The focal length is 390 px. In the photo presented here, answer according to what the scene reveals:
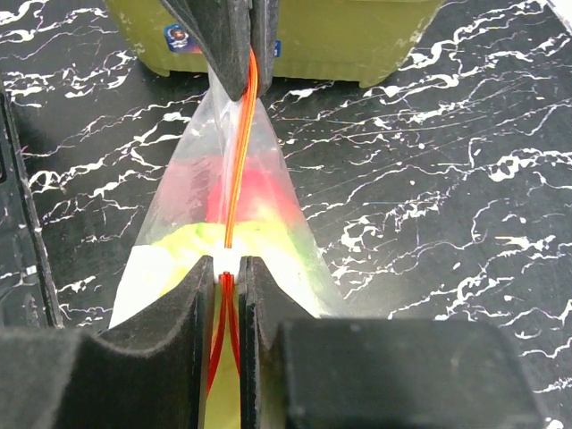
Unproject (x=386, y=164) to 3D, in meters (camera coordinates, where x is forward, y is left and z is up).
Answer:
(0.460, -0.114, 0.058)

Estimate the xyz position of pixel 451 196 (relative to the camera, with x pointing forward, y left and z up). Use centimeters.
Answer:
(45.4, -18.5, 2.1)

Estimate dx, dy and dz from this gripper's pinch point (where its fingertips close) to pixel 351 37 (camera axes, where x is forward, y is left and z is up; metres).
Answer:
(0.234, -0.085, 0.190)

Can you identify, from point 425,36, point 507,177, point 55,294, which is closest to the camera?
point 55,294

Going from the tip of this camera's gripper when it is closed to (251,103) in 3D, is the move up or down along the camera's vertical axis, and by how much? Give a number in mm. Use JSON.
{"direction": "up", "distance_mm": 63}

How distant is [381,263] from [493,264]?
0.121 metres

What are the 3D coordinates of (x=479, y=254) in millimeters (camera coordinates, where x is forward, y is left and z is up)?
(436, -207, -43)

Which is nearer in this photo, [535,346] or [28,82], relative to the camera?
[535,346]

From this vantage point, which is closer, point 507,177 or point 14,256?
point 14,256

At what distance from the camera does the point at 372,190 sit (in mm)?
450

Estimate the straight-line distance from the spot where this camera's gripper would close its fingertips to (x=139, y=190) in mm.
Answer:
321

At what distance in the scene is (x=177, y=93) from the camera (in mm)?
470

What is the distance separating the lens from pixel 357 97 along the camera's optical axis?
0.484 meters

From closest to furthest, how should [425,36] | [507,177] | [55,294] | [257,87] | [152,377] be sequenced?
[152,377], [257,87], [55,294], [507,177], [425,36]

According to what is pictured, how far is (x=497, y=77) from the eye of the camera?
0.506 m

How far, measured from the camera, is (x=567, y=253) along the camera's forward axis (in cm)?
44.4

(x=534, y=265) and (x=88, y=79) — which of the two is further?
(x=88, y=79)

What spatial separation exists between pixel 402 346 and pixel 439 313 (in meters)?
0.419

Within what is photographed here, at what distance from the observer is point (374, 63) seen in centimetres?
43.1

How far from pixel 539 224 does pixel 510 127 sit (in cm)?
12.1

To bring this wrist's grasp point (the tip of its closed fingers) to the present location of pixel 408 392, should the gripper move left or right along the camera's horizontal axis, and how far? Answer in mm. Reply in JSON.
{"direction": "right", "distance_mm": 32}

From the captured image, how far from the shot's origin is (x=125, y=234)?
415 mm

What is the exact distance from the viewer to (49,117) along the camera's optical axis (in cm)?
44.9

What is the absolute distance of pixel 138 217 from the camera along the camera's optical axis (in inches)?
16.56

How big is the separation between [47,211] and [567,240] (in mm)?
577

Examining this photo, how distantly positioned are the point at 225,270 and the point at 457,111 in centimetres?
44.6

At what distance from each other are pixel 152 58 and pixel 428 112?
33.3 centimetres
